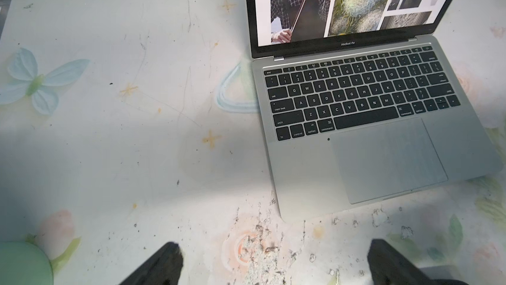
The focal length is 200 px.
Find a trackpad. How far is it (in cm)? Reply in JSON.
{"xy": [388, 162], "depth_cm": 26.2}
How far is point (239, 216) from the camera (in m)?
0.24
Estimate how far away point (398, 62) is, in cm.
31.3
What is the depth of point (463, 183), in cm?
26.7
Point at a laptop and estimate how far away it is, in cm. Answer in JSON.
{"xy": [374, 132], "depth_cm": 27.3}
